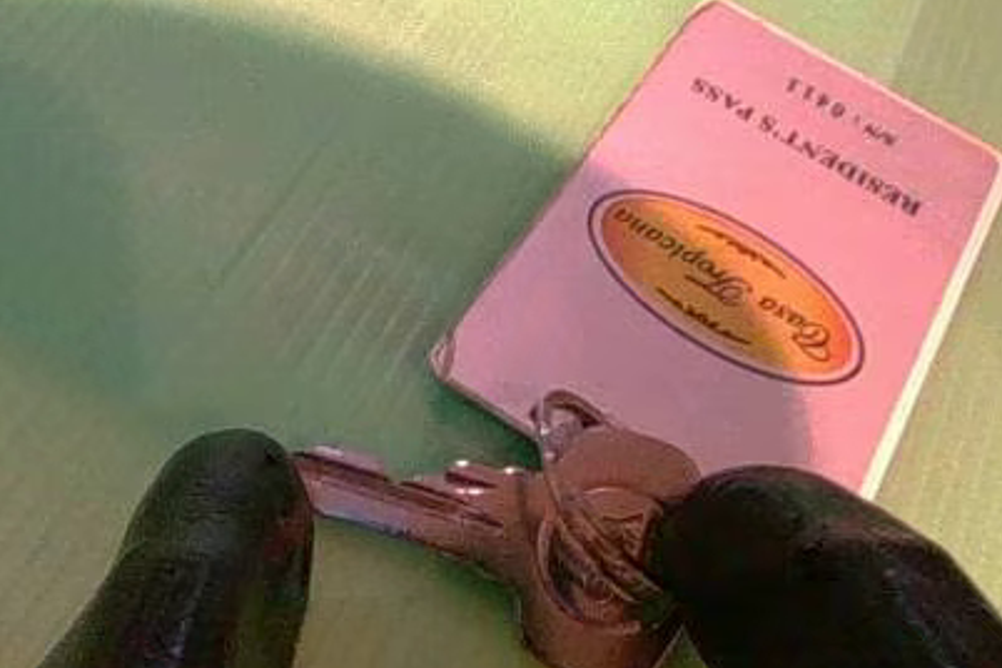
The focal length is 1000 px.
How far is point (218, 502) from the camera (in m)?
0.087
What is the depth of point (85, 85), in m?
0.127
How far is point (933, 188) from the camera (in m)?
0.140
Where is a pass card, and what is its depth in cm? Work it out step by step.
Position in the image: (729, 277)
Opposite edges: (568, 182), (921, 378)
Size in pixels = √((921 − 568)² + (378 − 182)²) = 404 px
Real size ≈ 5.2 cm
Distance = focal length × real size / size in pixels = 1000 × 5.2 / 404 = 12.9 cm
